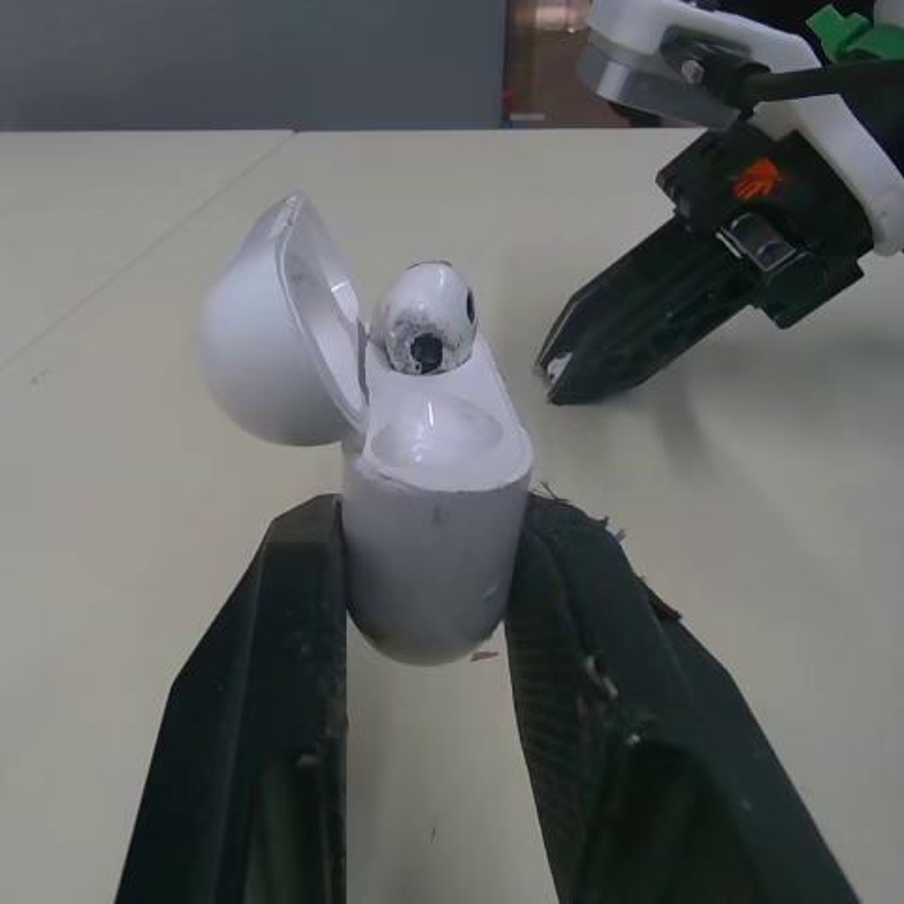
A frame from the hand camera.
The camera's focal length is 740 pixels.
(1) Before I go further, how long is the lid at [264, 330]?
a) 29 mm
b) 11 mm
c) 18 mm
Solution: a)
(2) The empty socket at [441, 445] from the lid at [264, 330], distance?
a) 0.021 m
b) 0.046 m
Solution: a)
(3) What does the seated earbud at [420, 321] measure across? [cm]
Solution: 1.2 cm
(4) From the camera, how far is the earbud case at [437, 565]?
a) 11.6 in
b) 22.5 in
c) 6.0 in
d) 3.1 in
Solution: d)
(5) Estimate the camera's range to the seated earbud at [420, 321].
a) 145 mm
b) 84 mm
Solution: b)
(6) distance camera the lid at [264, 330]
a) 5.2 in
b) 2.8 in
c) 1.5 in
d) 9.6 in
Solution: b)
